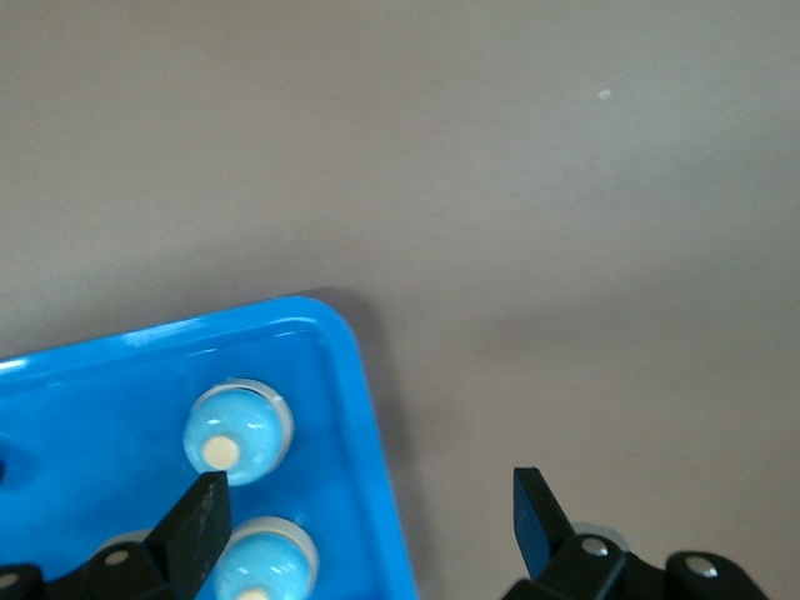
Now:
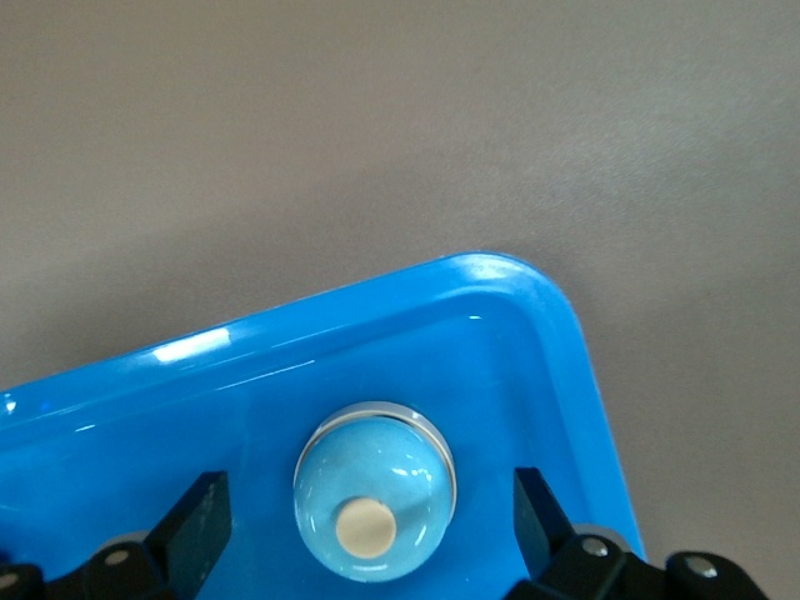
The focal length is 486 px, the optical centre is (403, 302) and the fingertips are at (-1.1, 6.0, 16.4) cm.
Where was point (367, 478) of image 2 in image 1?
[225, 426]
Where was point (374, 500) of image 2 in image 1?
[227, 438]
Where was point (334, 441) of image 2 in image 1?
[211, 402]
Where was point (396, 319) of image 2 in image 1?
[251, 332]
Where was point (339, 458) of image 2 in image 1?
[211, 412]
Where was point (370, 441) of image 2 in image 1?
[231, 405]
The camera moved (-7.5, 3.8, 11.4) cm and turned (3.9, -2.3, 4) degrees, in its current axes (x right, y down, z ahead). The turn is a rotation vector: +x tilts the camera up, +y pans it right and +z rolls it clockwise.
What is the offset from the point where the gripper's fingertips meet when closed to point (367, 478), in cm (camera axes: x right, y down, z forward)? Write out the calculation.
Match in image 1: (225, 426)
Lens distortion: small
With the camera's turn undone = (225, 426) rotated by (-3.9, 2.3, -4) degrees = (254, 472)
Parallax in x = 254 - 367 = -113 px
Pixels from centre = 254 - 403 = -149 px
Depth = (focal length · move right - pixels from centre · move ahead) / parallax = (486 · (-7.5) - (-149) · 11.4) / (-113) = (-3645 - (-1698.6)) / (-113) = -1946.4 / (-113) = 17.2 cm
Right of the camera = (x - centre x) · depth / focal length = (367 - 403) · 17.2 / 486 = -1.3 cm
Down from the camera = (y - centre y) · depth / focal length = (478 - 302) · 17.2 / 486 = 6.2 cm
Offset = (right, down, depth) - fingertips = (-1.3, 6.2, 17.2) - (-1.1, 6.0, 16.4) = (-0.2, 0.2, 0.8) cm
Between the fingers? maybe
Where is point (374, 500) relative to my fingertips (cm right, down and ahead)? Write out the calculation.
Match in image 1: (227, 438)
Lens distortion: small
With the camera's turn undone = (227, 438) rotated by (-3.9, 2.3, -4) degrees = (256, 484)
Parallax in x = 256 - 374 = -118 px
Pixels from centre = 256 - 403 = -147 px
Depth = (focal length · move right - pixels from centre · move ahead) / parallax = (486 · (-7.5) - (-147) · 11.4) / (-118) = (-3645 - (-1675.8)) / (-118) = -1969.2 / (-118) = 16.7 cm
Right of the camera = (x - centre x) · depth / focal length = (374 - 403) · 16.7 / 486 = -1.0 cm
Down from the camera = (y - centre y) · depth / focal length = (500 - 302) · 16.7 / 486 = 6.8 cm
Offset = (right, down, depth) - fingertips = (-1.0, 6.8, 16.7) - (-1.1, 6.0, 16.4) = (0.1, 0.8, 0.3) cm
Between the fingers? yes
